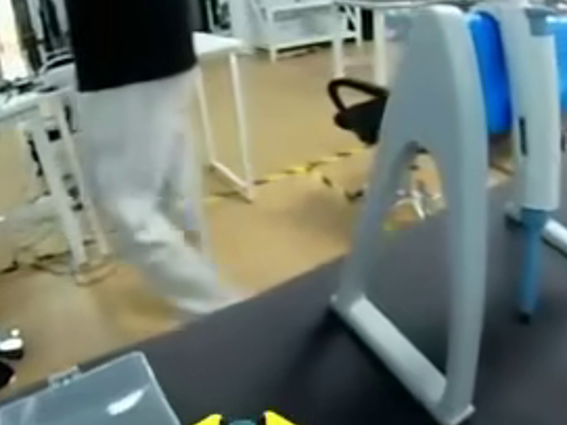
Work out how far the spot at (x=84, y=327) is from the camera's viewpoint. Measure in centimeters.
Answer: The camera is 145.6 cm from the spot at (x=84, y=327).
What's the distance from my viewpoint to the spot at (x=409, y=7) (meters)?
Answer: 2.801 m from the camera.
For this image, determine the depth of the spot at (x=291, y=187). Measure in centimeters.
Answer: That's 215.8 cm.
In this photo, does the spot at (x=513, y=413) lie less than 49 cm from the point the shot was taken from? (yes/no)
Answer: Yes.
